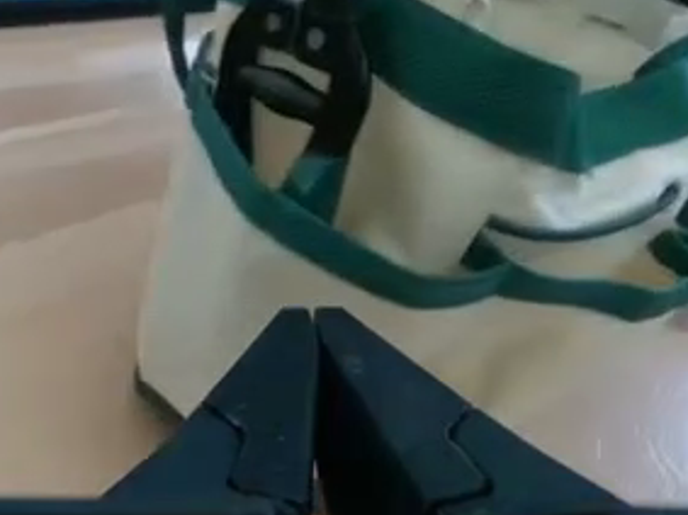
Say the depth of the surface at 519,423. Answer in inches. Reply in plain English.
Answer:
The camera is separated from the surface at 519,423 by 11.7 inches.
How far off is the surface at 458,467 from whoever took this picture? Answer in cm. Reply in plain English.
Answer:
Relative to the camera, the surface at 458,467 sits at a depth of 6.6 centimeters.
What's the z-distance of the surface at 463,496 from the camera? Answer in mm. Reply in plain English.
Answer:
The surface at 463,496 has a depth from the camera of 62 millimeters.
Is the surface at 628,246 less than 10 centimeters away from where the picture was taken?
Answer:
No
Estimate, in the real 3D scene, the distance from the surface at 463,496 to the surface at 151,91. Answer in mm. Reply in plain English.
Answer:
The surface at 463,496 and the surface at 151,91 sit about 464 millimeters from each other.
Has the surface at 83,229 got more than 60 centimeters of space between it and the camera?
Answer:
No
